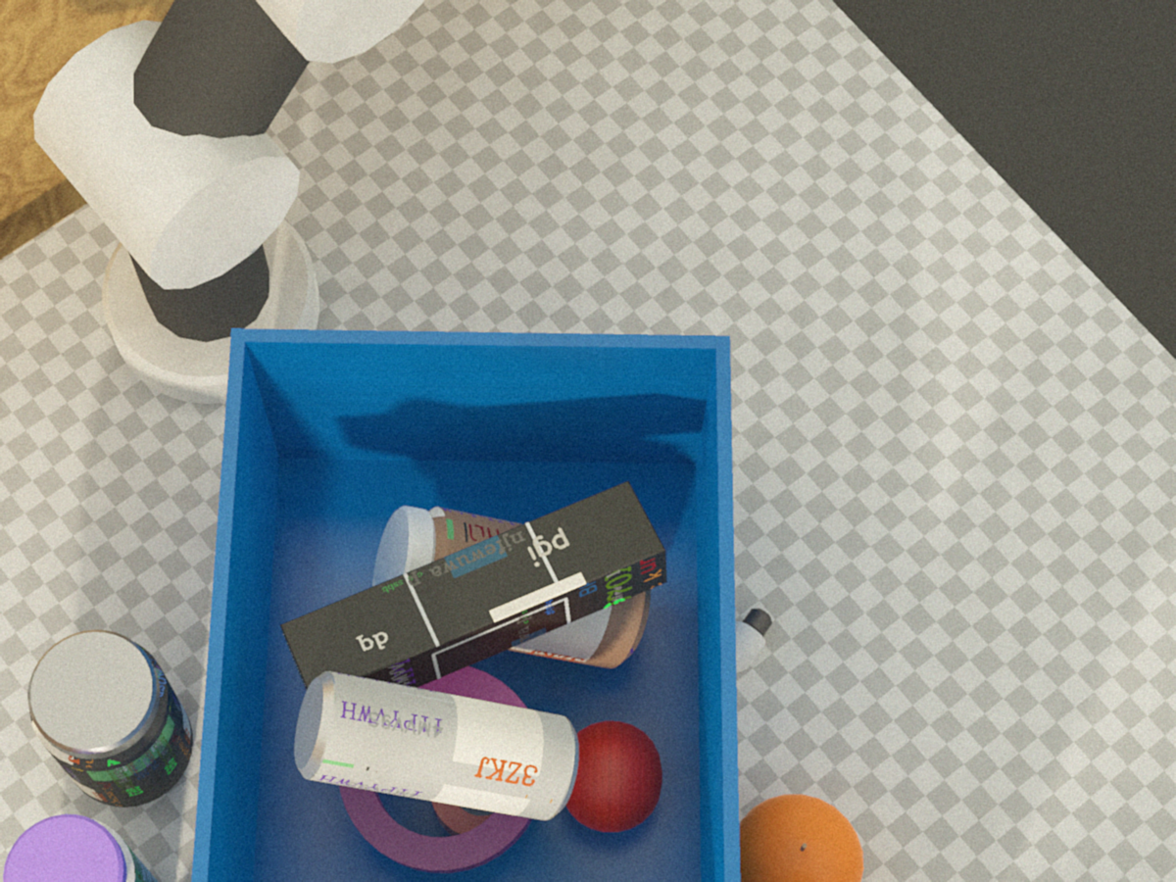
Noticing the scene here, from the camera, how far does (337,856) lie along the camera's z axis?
123.4 centimetres

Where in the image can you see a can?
(435,746)

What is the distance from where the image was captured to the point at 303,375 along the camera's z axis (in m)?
1.21

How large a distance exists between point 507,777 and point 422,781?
1.65 inches

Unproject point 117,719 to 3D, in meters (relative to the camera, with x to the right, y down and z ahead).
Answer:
(-0.240, 0.142, 1.141)

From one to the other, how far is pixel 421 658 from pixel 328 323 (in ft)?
0.97

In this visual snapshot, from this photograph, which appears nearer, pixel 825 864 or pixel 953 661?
pixel 825 864

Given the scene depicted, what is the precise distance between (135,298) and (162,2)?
6.97 inches

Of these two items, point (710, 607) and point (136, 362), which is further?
point (136, 362)

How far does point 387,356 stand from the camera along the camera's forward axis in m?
1.18

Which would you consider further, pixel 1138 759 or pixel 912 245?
pixel 912 245

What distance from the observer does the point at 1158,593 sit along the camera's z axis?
1.30m

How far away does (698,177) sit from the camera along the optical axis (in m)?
1.40

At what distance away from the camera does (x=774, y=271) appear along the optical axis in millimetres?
1375

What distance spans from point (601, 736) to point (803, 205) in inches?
14.93

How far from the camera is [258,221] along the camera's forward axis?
118.8cm

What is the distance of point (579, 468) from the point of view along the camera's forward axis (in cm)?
132.1

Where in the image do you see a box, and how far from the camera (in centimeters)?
(486, 596), 114.4 centimeters

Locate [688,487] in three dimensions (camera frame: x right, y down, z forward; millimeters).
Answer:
(59, 27, 1318)
